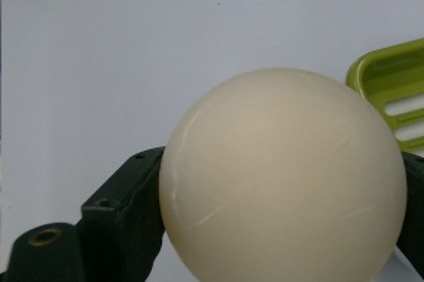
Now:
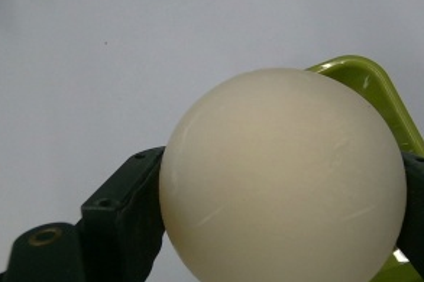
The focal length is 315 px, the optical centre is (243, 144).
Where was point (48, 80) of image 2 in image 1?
[164, 33]
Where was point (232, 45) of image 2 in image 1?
[340, 17]
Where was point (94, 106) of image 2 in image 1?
[208, 59]
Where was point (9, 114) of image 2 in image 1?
[126, 60]
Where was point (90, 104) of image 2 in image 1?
[204, 58]
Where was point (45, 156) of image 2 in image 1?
[161, 101]
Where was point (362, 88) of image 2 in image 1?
out of view
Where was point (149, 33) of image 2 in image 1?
[261, 0]
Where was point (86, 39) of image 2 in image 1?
[200, 0]
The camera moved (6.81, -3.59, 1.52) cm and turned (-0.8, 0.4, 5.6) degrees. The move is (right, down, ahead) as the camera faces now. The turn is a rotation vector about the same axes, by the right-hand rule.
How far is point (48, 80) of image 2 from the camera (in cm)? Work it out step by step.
In image 1: (164, 33)
Lens distortion: small
Corrected for the turn = (164, 33) rotated by (0.8, -0.4, -5.6) degrees = (151, 36)
Shift in x = 151 - 48 = 103 px
Pixels from centre = 151 - 243 = -92 px
Depth = (focal length · move right - pixels from centre · move ahead) / shift = (315 · 6.81 - (-92) · 1.52) / 103 = (2145.15 - (-139.84)) / 103 = 2284.99 / 103 = 22.2 cm
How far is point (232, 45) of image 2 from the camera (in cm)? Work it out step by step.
In image 1: (340, 17)
Lens distortion: small
Corrected for the turn = (340, 17) rotated by (0.8, -0.4, -5.6) degrees = (325, 3)
Shift in x = 325 - 232 = 93 px
Pixels from centre = 325 - 243 = 82 px
Depth = (focal length · move right - pixels from centre · move ahead) / shift = (315 · 6.81 - 82 · 1.52) / 93 = (2145.15 - 124.64) / 93 = 2020.51 / 93 = 21.7 cm
